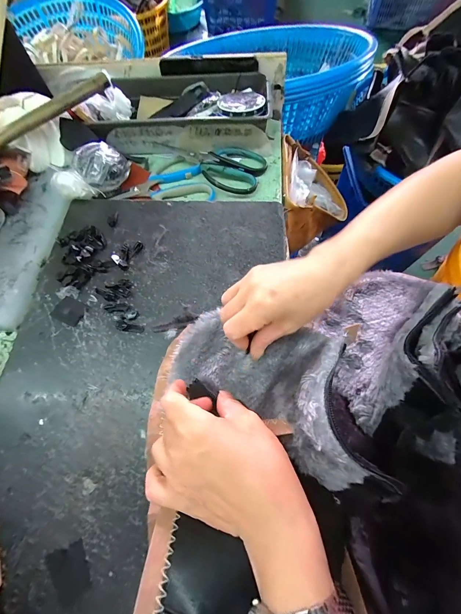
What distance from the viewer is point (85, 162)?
383 mm

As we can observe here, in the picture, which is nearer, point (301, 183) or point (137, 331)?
point (137, 331)

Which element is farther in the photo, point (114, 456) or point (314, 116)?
point (314, 116)

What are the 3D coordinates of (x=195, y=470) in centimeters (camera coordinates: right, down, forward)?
(-2.2, 10.4, 17.3)

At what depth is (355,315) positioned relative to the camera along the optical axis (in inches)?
14.03

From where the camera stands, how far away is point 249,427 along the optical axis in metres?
0.189

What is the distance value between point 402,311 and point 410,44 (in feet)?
2.503

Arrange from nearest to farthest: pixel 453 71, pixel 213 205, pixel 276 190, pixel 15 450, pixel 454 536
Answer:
1. pixel 454 536
2. pixel 15 450
3. pixel 213 205
4. pixel 276 190
5. pixel 453 71

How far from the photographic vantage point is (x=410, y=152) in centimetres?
61.4

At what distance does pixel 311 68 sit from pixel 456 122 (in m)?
0.478

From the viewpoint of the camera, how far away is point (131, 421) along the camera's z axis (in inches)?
10.46

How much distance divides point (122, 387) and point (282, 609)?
0.211 meters

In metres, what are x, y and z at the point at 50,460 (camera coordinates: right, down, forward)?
(-0.169, 0.144, 0.255)

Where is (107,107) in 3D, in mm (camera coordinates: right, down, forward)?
(-201, -326, 444)

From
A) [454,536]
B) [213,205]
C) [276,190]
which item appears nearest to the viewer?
[454,536]

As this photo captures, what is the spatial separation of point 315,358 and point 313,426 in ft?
0.178

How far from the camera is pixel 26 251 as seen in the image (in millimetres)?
360

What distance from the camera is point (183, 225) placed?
367mm

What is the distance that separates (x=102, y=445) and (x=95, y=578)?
96 millimetres

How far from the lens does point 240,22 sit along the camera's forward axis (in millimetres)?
2044

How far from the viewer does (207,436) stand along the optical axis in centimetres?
17.6

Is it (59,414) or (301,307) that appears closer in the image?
(301,307)

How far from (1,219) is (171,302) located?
0.278m
